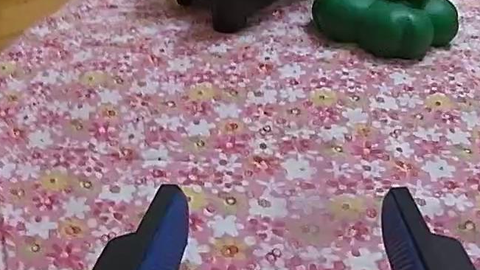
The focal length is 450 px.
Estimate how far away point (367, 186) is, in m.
0.180
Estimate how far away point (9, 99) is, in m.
0.210
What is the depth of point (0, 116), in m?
0.198
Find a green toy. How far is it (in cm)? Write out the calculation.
Position in the image: (351, 9)
Opposite edges: (312, 14), (458, 14)
Apparent size = 458 - 312 = 146 px
Real size ≈ 9.5 cm
Distance from the camera = focal length × real size / apparent size = 450 × 9.5 / 146 = 29.3 cm
